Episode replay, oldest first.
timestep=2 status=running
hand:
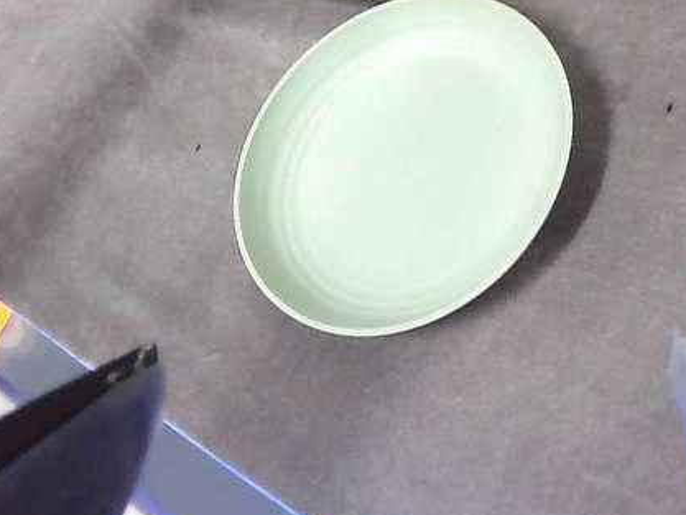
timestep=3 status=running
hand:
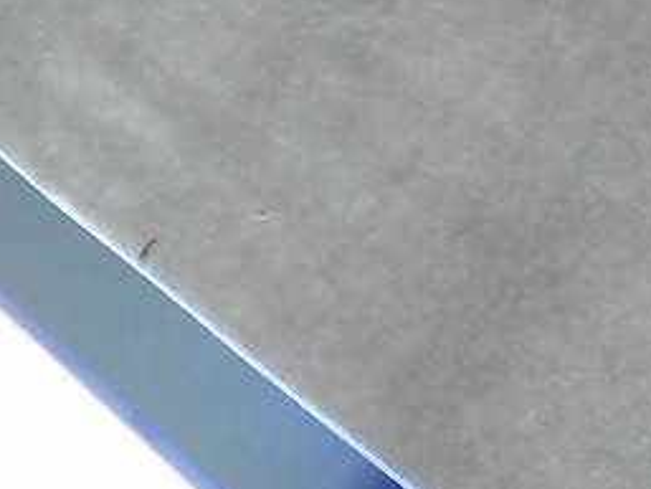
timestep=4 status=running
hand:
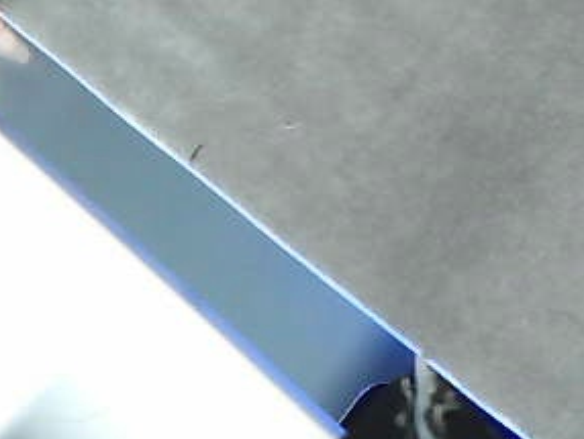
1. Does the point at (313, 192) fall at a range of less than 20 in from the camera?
yes
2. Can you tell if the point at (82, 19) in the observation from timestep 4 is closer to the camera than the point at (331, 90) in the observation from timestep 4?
no
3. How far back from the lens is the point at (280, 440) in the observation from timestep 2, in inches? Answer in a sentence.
The depth is 15.6 in.
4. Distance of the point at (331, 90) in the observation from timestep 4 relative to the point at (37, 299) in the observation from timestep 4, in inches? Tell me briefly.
About 6.8 in, straight-line.
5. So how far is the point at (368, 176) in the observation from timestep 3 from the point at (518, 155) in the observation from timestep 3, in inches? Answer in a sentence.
I'd say 2.1 in.
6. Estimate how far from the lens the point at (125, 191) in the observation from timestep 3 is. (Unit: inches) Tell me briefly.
Depth: 17.3 in.
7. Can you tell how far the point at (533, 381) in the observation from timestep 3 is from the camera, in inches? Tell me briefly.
Roughly 13.4 in.
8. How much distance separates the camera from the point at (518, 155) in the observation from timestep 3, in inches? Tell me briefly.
Depth: 14.5 in.
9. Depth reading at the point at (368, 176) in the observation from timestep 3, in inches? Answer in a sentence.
Its depth is about 15.5 in.
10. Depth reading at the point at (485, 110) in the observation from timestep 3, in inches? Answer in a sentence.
It's 14.9 in away.
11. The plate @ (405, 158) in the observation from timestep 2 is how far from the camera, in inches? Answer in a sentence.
Its depth is about 16.1 in.
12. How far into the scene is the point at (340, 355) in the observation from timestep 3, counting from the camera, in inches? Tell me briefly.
Roughly 14.7 in from the viewpoint.
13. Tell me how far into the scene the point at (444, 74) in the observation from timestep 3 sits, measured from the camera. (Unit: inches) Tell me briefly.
Maybe 15.4 in.
